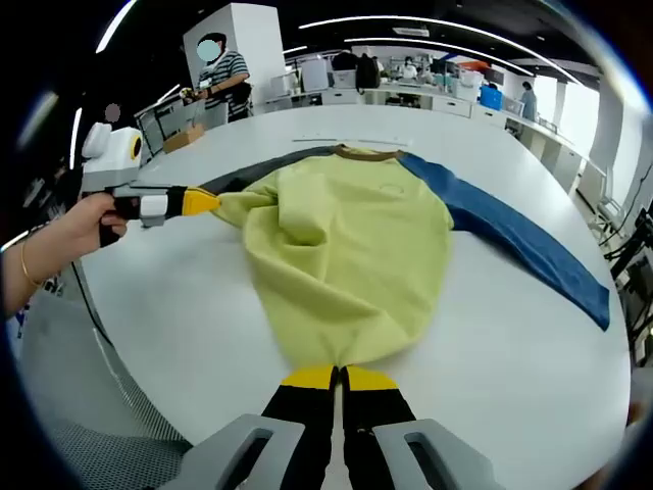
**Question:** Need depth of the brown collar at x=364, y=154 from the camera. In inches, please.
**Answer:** Somewhere near 13.8 in.

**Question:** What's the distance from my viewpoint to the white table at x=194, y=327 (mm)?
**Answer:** Estimated at 171 mm.

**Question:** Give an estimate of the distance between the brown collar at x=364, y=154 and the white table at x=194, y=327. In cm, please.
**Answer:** Roughly 36.5 cm.

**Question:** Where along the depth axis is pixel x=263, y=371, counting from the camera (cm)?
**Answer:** 14.2 cm, roughly.

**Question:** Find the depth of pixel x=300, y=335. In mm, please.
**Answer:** Maybe 152 mm.

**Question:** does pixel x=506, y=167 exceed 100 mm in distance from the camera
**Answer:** Yes

